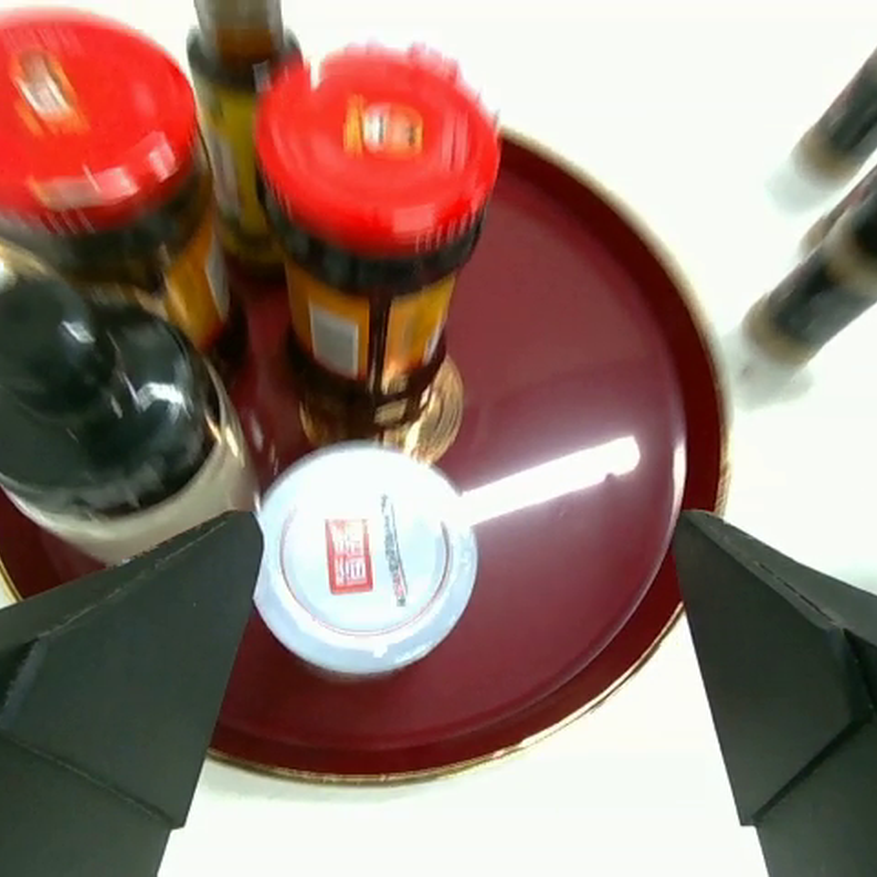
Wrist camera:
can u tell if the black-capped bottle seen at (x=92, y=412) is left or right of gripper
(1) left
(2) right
(1)
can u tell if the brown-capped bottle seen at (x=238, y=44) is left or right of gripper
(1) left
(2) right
(1)
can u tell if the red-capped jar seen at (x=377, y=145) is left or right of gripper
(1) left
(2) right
(1)
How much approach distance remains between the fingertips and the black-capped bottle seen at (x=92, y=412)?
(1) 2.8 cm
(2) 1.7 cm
(1)
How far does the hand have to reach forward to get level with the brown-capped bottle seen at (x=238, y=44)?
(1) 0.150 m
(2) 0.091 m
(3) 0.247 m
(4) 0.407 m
(1)
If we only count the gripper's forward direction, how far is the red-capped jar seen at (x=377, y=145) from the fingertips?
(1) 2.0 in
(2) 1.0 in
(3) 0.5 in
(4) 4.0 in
(4)
